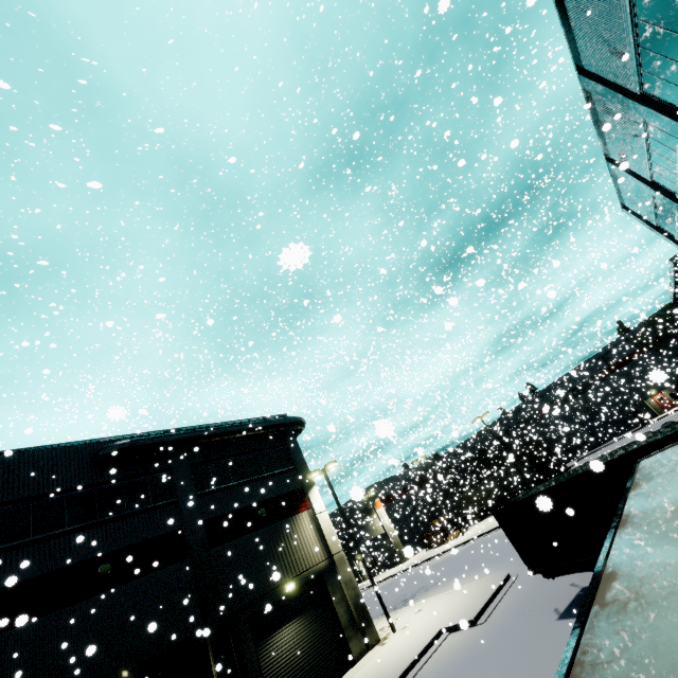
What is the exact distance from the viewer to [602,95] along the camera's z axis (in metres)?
13.4

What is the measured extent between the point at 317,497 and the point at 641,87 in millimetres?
25527

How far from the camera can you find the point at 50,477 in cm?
1583

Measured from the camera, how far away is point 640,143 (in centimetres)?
1496

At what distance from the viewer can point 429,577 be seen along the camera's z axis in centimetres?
2994

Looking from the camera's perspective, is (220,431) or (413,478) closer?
(220,431)

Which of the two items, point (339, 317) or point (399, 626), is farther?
point (399, 626)

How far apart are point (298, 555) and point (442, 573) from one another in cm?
1586

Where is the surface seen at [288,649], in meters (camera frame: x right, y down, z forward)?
(-2.52, 15.59, 17.00)

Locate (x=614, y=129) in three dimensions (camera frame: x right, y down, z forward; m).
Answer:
(12.73, -9.65, 15.64)

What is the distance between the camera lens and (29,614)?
12781mm

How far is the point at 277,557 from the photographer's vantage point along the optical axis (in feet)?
63.2

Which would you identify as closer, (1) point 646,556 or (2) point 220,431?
(1) point 646,556

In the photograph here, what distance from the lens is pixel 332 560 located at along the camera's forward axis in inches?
826

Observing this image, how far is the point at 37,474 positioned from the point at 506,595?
22.8 metres

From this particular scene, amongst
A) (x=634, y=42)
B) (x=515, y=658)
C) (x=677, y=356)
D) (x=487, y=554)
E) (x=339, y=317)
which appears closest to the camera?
(x=339, y=317)

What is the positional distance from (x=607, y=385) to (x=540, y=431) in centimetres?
1222

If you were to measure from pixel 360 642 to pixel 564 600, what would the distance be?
463 inches

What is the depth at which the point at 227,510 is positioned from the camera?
764 inches

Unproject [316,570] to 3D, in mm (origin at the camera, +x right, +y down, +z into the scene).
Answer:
(-1347, 13688, 20047)

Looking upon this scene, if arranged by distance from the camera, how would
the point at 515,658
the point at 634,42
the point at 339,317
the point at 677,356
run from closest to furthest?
the point at 339,317 → the point at 634,42 → the point at 515,658 → the point at 677,356

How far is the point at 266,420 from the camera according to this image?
78.1ft

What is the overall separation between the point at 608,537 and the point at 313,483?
2264 cm
